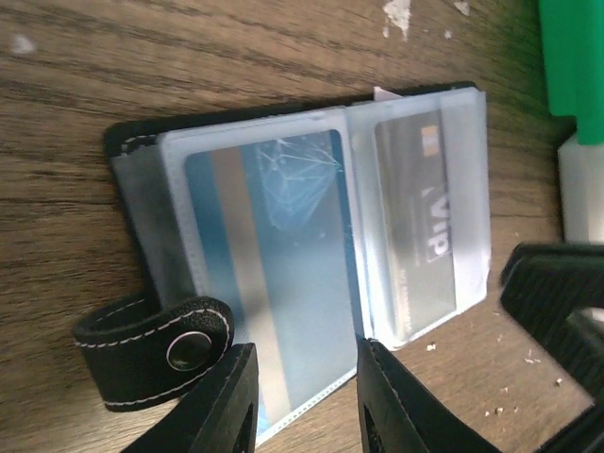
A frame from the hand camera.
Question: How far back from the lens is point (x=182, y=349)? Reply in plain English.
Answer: Maybe 8.4 cm.

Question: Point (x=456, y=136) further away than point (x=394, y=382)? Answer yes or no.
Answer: Yes

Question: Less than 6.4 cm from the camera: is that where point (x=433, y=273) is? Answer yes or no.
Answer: No

